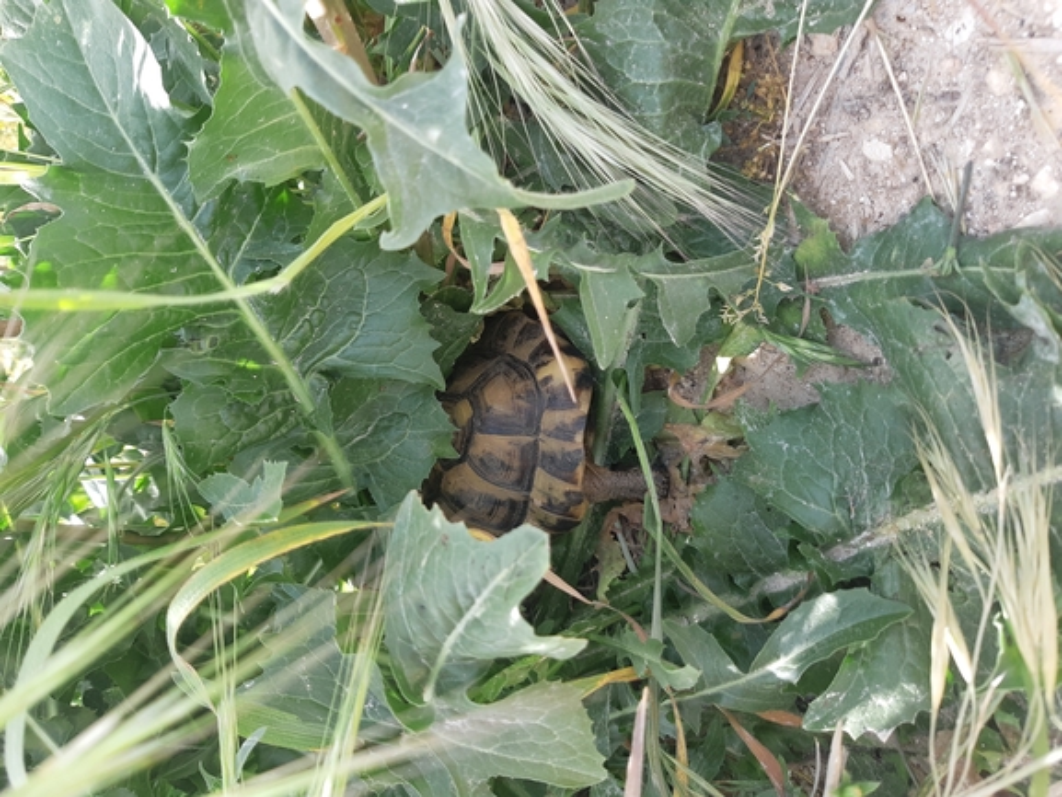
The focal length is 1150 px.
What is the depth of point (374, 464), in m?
0.554
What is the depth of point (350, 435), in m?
0.552
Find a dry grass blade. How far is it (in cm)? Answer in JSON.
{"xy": [532, 288], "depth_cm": 42.6}
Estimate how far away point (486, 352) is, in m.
0.626
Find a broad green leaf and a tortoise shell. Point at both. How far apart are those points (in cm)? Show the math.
Broad green leaf: at (356, 418), depth ≈ 55.1 cm
Tortoise shell: at (516, 431), depth ≈ 63.5 cm
Offset across the image ≈ 7.6 cm
Depth offset = 63.5 − 55.1 = 8.4 cm
Straight-line distance = √(offset across the image² + depth offset²) = √(7.6² + 8.4²) = 11.3 cm
